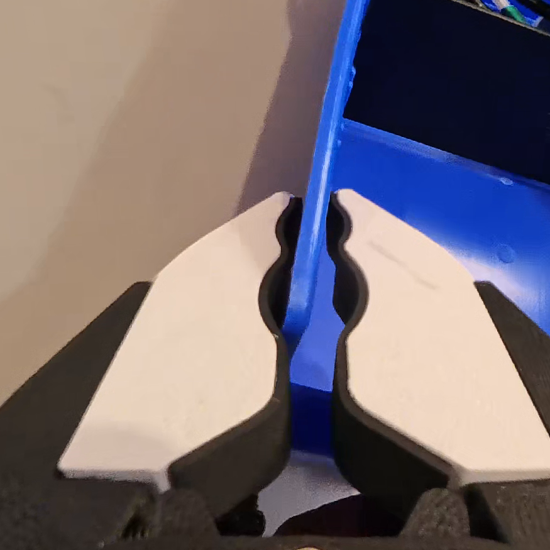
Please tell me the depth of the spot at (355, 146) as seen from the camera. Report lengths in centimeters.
22.8 centimeters

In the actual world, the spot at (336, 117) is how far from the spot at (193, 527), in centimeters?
8.9 centimeters

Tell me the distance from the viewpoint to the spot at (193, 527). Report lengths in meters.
0.061 meters

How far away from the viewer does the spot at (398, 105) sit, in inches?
8.4 inches

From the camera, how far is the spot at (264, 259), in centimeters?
10.2 centimeters

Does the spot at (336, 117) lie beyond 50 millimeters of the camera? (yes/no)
Yes

